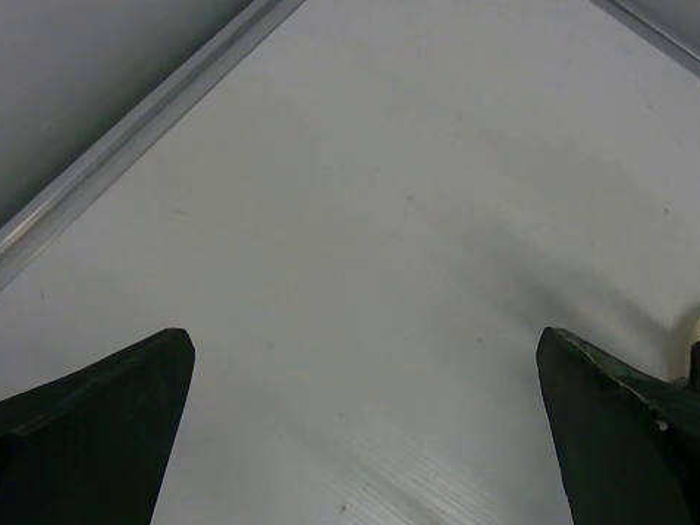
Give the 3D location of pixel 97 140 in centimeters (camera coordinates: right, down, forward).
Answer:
(-20.5, -10.0, 47.9)

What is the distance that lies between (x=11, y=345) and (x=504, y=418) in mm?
328

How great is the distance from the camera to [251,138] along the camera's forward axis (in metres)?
0.44

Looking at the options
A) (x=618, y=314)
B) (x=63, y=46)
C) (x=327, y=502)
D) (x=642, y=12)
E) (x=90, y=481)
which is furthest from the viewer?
(x=642, y=12)

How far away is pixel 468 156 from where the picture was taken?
46.7 centimetres

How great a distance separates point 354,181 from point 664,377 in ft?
0.93

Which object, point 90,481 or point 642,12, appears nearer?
point 90,481

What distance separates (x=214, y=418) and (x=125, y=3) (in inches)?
11.99

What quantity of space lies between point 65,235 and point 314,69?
22.8 cm

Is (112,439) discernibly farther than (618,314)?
No

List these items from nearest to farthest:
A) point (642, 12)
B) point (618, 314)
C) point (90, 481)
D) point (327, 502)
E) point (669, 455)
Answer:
point (669, 455)
point (90, 481)
point (327, 502)
point (618, 314)
point (642, 12)

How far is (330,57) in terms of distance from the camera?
18.93 inches

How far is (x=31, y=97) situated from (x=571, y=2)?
475 mm

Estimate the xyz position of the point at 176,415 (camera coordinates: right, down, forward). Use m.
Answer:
(-0.042, 0.038, 0.142)

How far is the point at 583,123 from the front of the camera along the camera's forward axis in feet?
1.63

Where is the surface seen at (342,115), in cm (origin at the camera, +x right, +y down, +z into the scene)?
(-0.5, -11.8, 46.3)

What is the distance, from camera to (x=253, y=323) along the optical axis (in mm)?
395

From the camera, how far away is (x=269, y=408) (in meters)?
0.38

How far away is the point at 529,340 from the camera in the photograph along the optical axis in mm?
419

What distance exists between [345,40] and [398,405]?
12.00 inches

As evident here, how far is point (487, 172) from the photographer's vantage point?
0.46m

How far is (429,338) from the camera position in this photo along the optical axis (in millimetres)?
408
